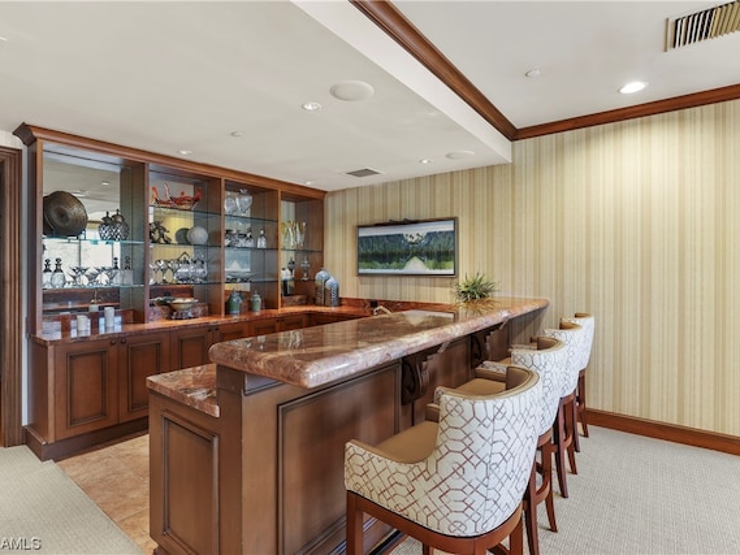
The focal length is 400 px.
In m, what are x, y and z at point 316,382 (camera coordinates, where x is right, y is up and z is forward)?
(-0.16, -0.31, 1.18)

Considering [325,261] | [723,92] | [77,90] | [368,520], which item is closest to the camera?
[368,520]

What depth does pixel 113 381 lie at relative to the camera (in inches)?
129

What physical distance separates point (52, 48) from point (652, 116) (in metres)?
4.07

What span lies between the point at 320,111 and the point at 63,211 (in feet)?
7.61

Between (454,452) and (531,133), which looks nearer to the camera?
(454,452)

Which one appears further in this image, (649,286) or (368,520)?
(649,286)

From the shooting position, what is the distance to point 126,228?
3757 mm

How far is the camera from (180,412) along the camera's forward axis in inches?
64.0

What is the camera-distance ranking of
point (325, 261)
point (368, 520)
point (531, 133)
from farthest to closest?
point (325, 261) > point (531, 133) > point (368, 520)

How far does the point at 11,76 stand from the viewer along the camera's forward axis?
223 centimetres

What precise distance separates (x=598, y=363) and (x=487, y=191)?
1941 mm

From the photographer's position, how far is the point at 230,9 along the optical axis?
164cm

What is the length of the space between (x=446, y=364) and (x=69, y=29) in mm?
2662

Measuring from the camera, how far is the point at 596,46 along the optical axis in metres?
2.40

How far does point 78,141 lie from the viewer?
127 inches

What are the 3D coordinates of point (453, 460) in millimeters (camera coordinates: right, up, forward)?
(243, -537, 1173)

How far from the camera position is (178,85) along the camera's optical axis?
2.33m

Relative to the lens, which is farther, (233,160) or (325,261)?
(325,261)

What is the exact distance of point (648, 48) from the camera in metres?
2.44

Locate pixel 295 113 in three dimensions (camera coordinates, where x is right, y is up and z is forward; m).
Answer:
(-0.51, 1.12, 2.75)

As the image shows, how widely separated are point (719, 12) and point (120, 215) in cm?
460

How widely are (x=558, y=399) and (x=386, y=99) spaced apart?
1.95 metres
